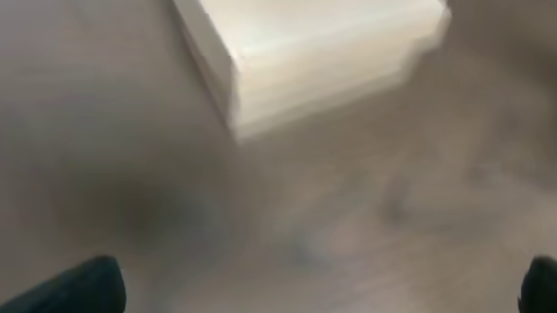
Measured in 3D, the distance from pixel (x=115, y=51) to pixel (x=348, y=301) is 313 millimetres.
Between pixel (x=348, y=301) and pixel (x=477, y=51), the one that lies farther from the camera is pixel (x=477, y=51).
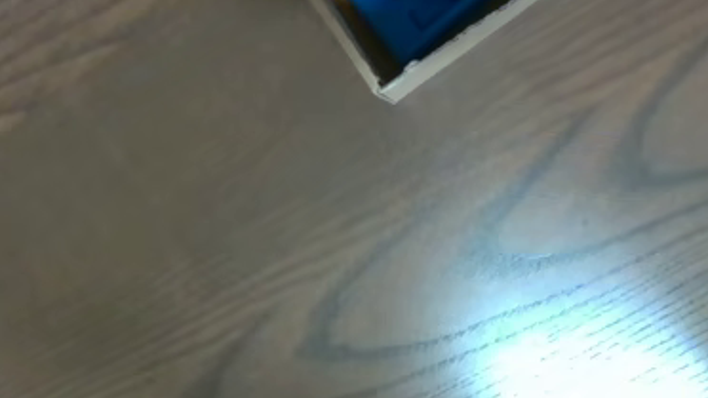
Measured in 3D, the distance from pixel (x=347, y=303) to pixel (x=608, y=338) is 155 millimetres.
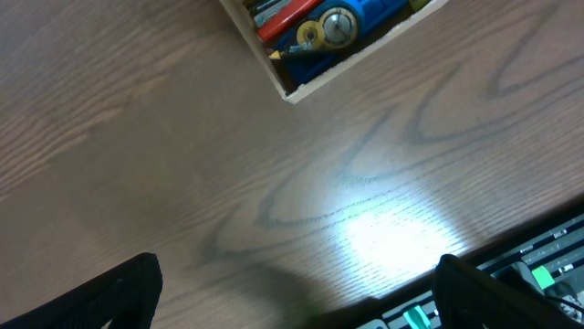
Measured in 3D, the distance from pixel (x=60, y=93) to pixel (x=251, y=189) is 283 millimetres.
